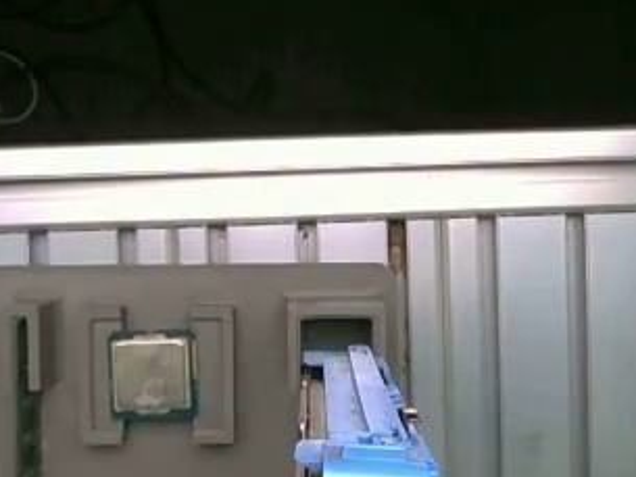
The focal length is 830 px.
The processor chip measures 0.036 metres across.
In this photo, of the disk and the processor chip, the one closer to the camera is the disk.
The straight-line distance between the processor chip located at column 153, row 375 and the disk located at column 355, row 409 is 0.177 metres.
